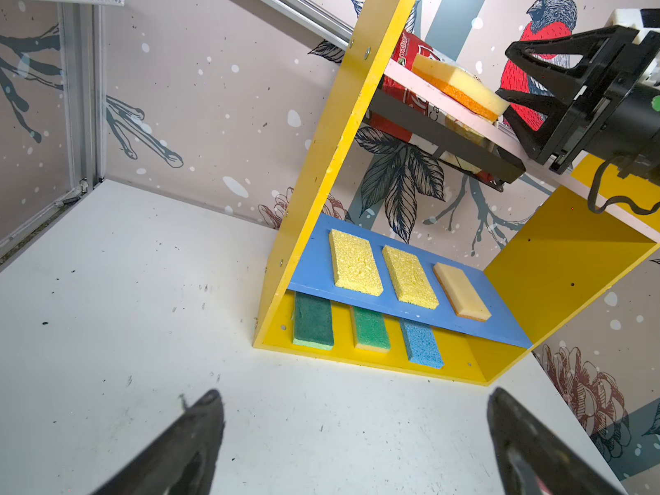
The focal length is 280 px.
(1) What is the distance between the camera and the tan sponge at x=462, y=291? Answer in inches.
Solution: approximately 19.9 inches
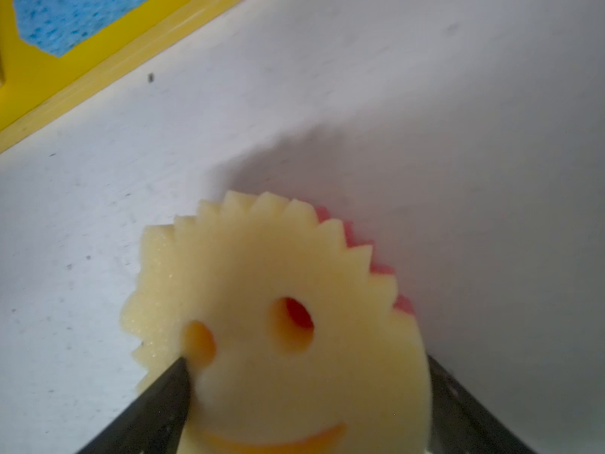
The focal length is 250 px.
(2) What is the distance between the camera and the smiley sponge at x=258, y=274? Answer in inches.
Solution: approximately 3.1 inches
